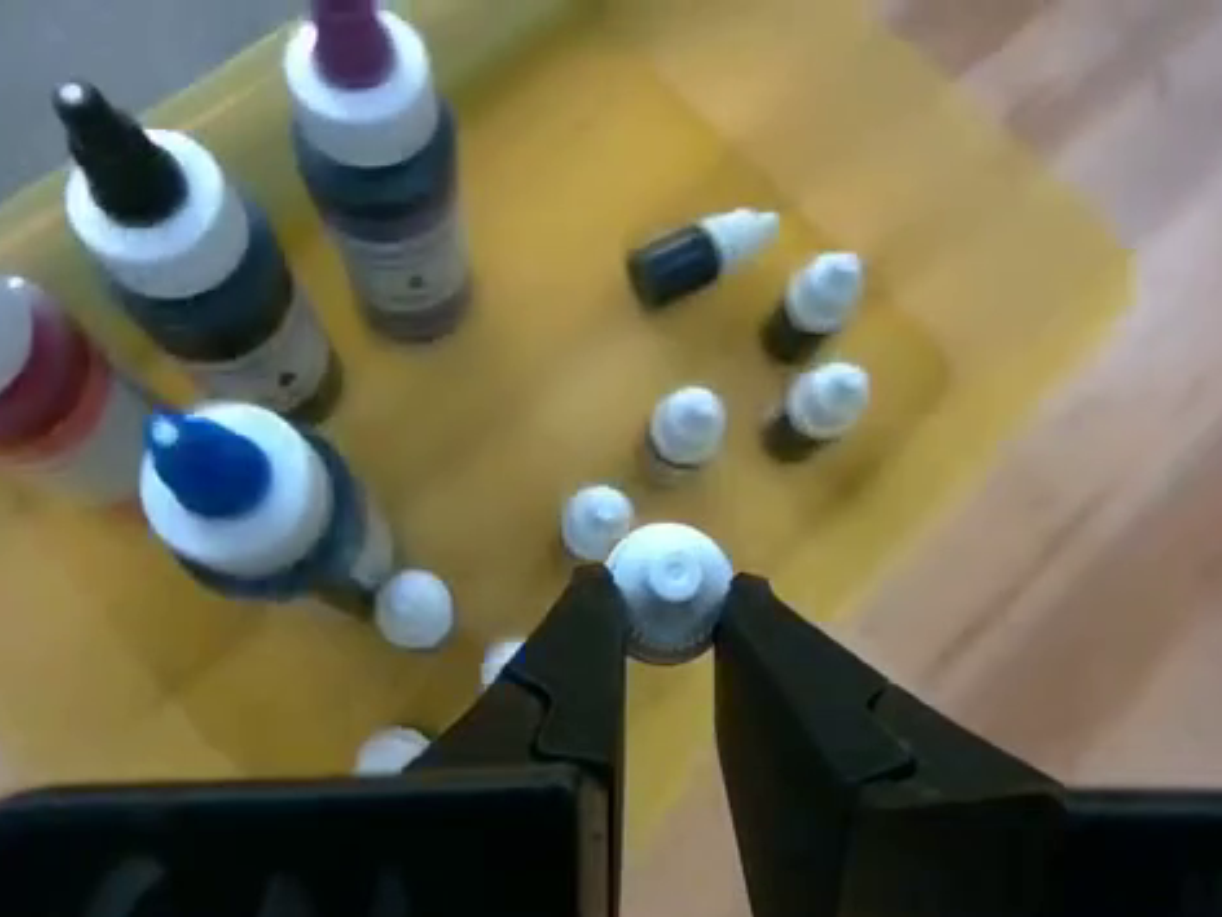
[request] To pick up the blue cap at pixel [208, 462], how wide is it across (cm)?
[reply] 1.9 cm
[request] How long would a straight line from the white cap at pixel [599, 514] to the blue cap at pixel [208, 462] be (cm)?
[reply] 9.5 cm
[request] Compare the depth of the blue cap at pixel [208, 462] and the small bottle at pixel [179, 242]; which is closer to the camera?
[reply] The blue cap
